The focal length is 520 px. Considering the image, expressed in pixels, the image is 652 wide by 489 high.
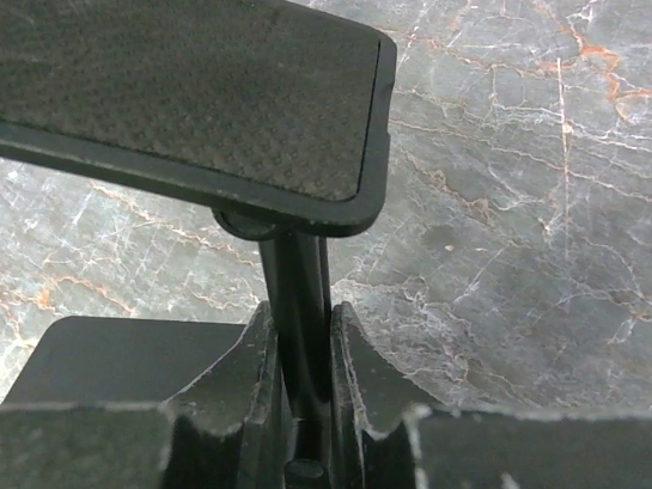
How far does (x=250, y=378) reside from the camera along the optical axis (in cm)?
8.9

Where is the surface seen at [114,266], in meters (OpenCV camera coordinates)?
(-0.116, 0.012, 0.279)

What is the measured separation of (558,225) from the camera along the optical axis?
0.667ft

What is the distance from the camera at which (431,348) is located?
0.204m

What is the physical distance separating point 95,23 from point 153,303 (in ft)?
0.630

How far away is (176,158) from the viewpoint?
7.0cm

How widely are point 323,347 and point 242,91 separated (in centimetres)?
5.6

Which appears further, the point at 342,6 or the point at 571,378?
the point at 342,6

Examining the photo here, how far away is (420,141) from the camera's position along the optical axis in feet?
0.782

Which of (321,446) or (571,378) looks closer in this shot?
(321,446)

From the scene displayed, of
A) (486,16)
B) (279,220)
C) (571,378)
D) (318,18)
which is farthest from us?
(486,16)

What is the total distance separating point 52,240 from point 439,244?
0.750 ft

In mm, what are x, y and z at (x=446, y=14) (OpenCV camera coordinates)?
(60, -114, 258)

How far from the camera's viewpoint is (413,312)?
0.211m

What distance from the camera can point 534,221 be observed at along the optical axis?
207mm

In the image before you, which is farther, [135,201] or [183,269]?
[135,201]

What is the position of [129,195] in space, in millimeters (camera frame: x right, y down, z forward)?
(-113, -28, 294)

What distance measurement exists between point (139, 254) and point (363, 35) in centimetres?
20.8

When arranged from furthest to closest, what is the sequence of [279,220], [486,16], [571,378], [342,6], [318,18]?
1. [342,6]
2. [486,16]
3. [571,378]
4. [318,18]
5. [279,220]

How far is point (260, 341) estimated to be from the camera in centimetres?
10.8

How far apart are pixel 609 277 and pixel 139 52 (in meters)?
0.176

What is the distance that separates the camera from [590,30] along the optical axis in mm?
228

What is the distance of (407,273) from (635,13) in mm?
147
